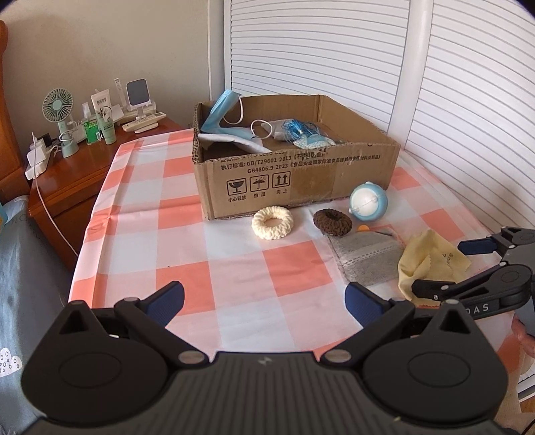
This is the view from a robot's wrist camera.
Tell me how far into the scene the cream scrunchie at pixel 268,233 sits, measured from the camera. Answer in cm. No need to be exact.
25 cm.
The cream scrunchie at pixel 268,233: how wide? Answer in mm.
43 mm.
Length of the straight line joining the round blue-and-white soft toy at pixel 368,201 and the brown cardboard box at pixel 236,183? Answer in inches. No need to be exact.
6 in.
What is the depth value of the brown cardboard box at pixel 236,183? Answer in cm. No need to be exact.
25 cm.
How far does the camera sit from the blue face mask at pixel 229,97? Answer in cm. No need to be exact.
37 cm.
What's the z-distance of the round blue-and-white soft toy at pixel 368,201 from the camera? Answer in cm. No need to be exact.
25 cm.
